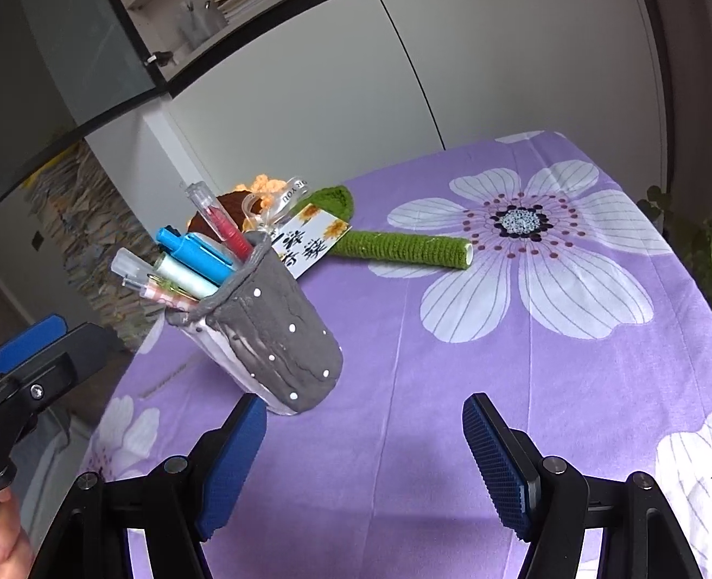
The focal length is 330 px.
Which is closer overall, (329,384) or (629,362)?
(629,362)

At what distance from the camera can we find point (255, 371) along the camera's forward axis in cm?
17.5

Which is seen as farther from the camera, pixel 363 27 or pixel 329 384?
pixel 363 27

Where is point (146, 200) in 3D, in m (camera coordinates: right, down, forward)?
(-0.544, -0.237, 0.726)

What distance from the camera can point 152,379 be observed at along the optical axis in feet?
1.04

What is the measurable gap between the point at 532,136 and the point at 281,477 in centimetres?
46.1

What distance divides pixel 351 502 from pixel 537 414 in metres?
0.10

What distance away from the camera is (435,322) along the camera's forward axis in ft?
0.70

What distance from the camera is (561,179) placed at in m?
0.27

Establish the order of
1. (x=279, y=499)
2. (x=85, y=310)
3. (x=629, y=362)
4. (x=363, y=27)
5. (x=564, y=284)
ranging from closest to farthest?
(x=629, y=362), (x=279, y=499), (x=564, y=284), (x=363, y=27), (x=85, y=310)

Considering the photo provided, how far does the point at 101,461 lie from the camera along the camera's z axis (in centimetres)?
24.5

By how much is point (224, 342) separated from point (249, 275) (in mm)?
37

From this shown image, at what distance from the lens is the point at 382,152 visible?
64.8 cm

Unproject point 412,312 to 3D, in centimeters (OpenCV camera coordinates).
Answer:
(3.9, 1.5, 22.9)

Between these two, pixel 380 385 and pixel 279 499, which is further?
pixel 380 385

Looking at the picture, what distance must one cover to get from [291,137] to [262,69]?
0.543 ft

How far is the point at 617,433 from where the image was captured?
10.7 cm

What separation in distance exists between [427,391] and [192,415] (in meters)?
0.20

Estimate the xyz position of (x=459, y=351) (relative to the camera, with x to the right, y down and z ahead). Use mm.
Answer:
(61, 36, 187)

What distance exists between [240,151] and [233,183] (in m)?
0.09

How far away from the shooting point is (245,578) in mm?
124

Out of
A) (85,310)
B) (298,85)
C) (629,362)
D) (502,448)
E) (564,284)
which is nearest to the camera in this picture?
(502,448)

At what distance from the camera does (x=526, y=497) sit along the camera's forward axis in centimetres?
6.0
